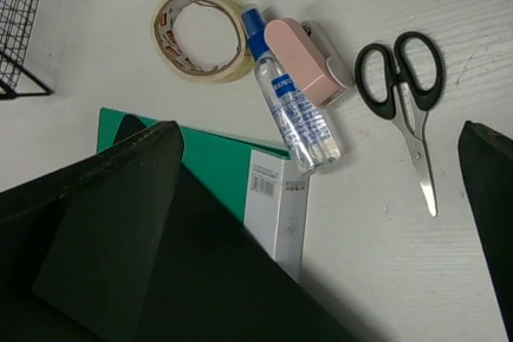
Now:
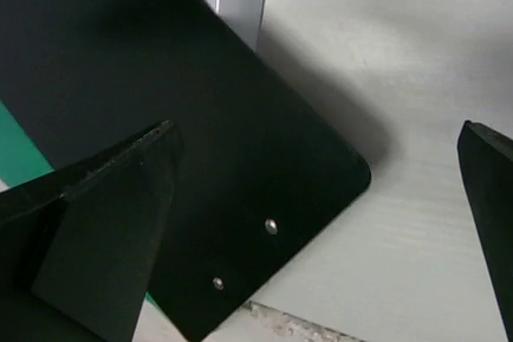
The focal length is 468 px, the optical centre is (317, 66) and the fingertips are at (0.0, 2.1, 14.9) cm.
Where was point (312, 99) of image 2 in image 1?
[337, 316]
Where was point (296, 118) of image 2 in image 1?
[328, 331]
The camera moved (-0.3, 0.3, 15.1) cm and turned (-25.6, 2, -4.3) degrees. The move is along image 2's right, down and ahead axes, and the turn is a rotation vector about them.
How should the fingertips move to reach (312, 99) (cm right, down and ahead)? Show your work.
Match in image 1: (337, 316)
Lens distortion: small, but the parallax is too slight for a reliable depth
Depth by eye ≈ 22.0 cm
Right of the camera = (x − centre x) × depth / focal length = (312 − 317) × 22.0 / 468 = -0.2 cm
Down from the camera = (y − centre y) × depth / focal length = (99 − 66) × 22.0 / 468 = 1.6 cm
From the fingertips = (right, down, depth) − fingertips = (-0.2, 1.6, 22.0) − (0.0, 2.1, 14.9) = (-0.2, -0.5, 7.1) cm
Would closing now pinch that exact spot? no
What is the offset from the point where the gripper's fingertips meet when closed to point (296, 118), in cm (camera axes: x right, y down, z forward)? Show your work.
Match in image 1: (328, 331)
Lens distortion: small, but the parallax is too slight for a reliable depth
Depth by eye ≈ 20.3 cm
Right of the camera = (x − centre x) × depth / focal length = (296 − 317) × 20.3 / 468 = -0.9 cm
Down from the camera = (y − centre y) × depth / focal length = (118 − 66) × 20.3 / 468 = 2.3 cm
From the fingertips = (right, down, depth) − fingertips = (-0.9, 2.3, 20.3) − (0.0, 2.1, 14.9) = (-0.9, 0.2, 5.4) cm
Would closing now pinch that exact spot? no
